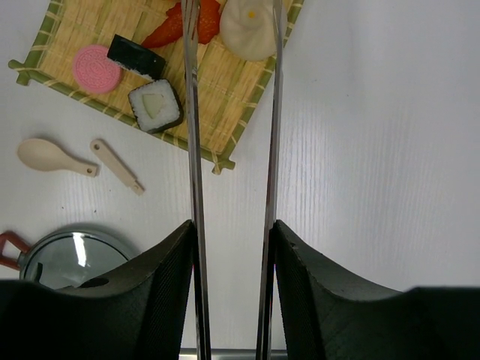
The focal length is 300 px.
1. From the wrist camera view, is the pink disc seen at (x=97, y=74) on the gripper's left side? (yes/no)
Yes.
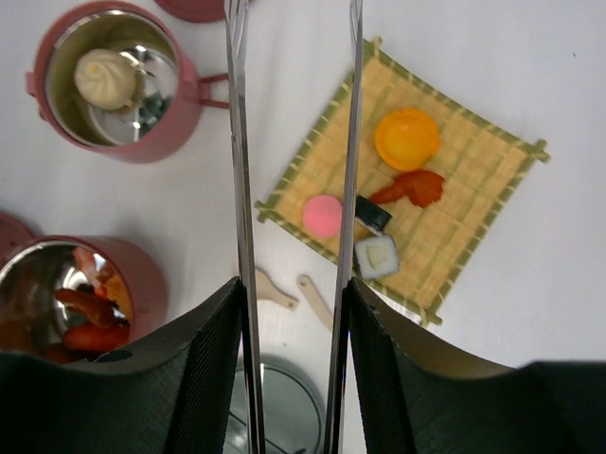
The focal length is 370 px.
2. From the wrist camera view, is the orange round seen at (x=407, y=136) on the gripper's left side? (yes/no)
No.
